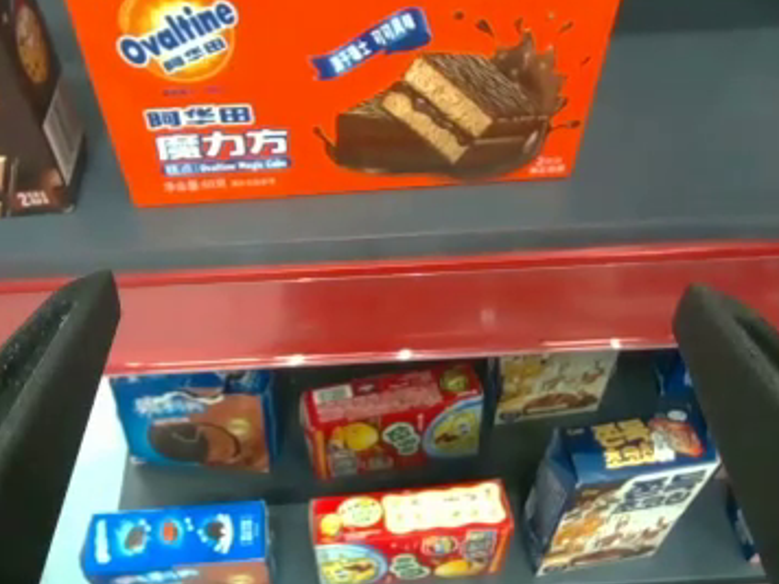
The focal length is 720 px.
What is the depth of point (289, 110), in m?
0.24
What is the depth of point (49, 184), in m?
0.26
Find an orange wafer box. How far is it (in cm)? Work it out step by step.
Pixel: (340, 62)
Edge pixels: (90, 73), (596, 73)
Size in the image = 596 - 90 = 506 px
Actual size ≈ 16.3 cm
Depth = focal length × actual size / size in the image = 720 × 16.3 / 506 = 23.2 cm
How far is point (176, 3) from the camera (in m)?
0.21
